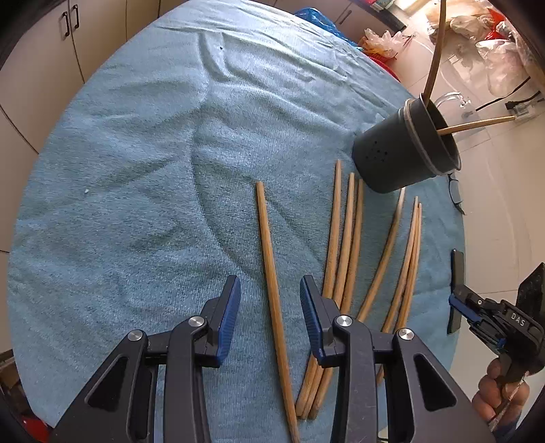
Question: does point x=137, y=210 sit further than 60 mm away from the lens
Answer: Yep

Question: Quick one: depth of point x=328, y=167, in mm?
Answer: 187 mm

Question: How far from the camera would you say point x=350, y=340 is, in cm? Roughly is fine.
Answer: 7 cm

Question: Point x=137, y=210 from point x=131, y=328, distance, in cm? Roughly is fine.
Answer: 8 cm

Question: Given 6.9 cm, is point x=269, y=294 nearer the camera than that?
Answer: Nope

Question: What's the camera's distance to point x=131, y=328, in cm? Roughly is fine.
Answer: 10 cm

